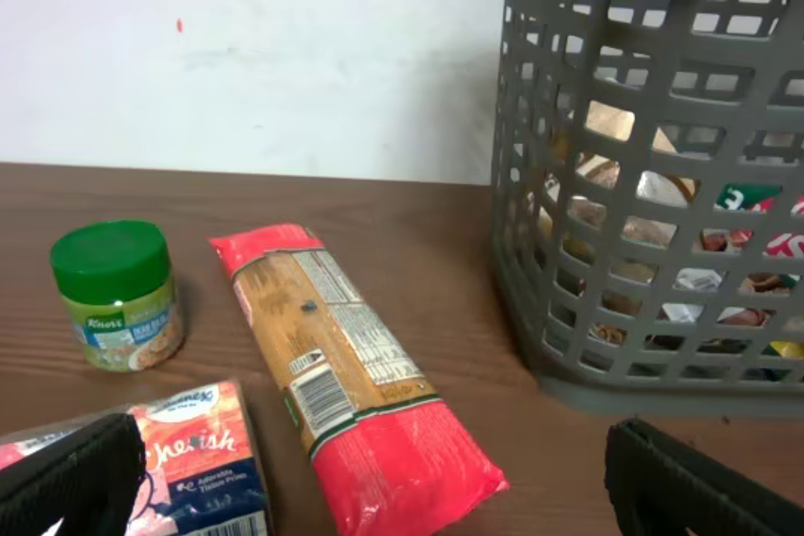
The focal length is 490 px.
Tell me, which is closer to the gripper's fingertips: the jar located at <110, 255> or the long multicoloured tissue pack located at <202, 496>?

long multicoloured tissue pack

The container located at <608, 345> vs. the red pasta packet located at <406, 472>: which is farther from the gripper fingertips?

container

